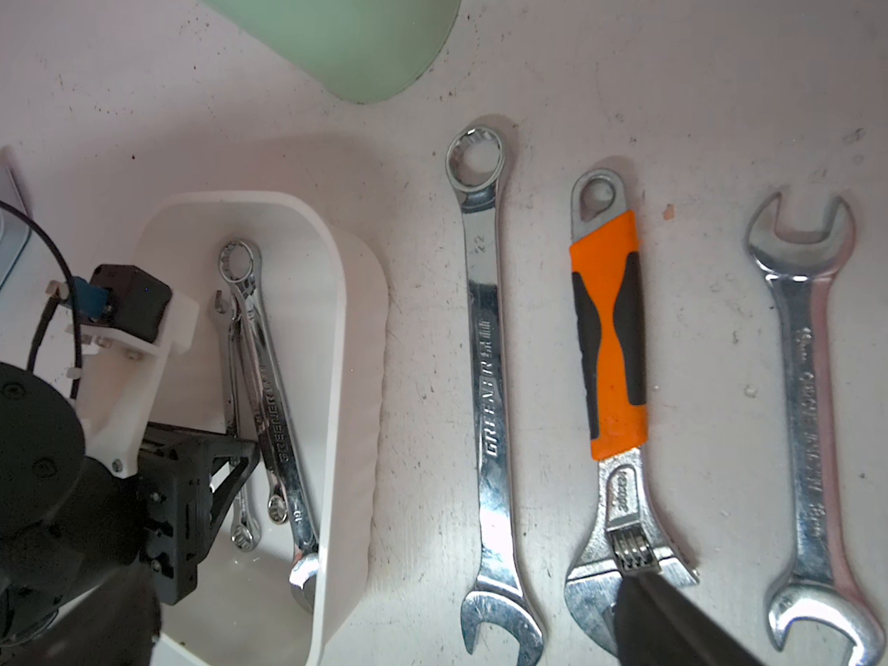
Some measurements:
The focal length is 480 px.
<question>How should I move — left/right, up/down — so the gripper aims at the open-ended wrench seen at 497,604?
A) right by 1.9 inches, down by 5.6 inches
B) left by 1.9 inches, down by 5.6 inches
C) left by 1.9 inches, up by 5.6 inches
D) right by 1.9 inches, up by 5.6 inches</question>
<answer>A)</answer>
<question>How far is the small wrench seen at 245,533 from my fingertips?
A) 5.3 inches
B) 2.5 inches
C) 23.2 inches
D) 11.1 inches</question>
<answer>D)</answer>
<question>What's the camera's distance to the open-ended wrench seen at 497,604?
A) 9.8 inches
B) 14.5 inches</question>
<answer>A)</answer>
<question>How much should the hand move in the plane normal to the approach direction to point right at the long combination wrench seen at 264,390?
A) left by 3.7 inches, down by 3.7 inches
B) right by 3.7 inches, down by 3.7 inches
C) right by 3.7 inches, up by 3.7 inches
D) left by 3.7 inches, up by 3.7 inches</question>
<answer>A)</answer>
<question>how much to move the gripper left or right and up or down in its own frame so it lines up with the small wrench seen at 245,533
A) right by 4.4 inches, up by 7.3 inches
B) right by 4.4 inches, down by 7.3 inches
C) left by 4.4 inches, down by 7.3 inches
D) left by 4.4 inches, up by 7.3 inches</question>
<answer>C)</answer>
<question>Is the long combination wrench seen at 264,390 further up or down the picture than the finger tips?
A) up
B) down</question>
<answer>A)</answer>
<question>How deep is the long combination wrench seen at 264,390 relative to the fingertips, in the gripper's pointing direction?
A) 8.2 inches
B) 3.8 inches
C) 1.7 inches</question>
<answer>A)</answer>
